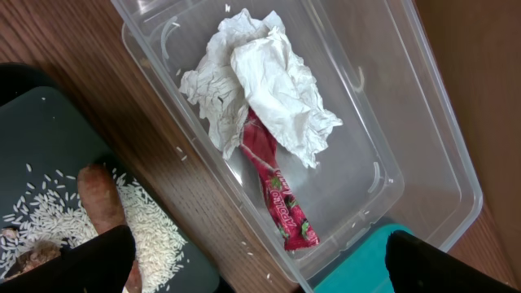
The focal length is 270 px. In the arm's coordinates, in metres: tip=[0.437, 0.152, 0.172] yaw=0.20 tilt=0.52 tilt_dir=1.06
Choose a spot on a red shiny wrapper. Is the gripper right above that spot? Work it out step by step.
Red shiny wrapper: at (259, 142)
Where the gripper would land: (200, 169)
Error right in the image ≈ 0.049 m
Error up in the image ≈ 0.027 m
Image right, in the arm's axes = (cos(yaw), sin(yaw)) = (cos(0.20), sin(0.20)) = (0.980, 0.199)
Image up, in the arm's axes = (-sin(yaw), cos(yaw)) = (-0.199, 0.980)
Move = error right × image right + error up × image up = 0.049 × (0.980, 0.199) + 0.027 × (-0.199, 0.980) = (0.043, 0.036) m
New position = tip + move = (0.437, 0.152) + (0.043, 0.036) = (0.480, 0.188) m
Distance to move = √(0.043² + 0.036²) = 0.056 m
Lined up (within 0.02 m)? 0.056 ≥ 0.02, so no
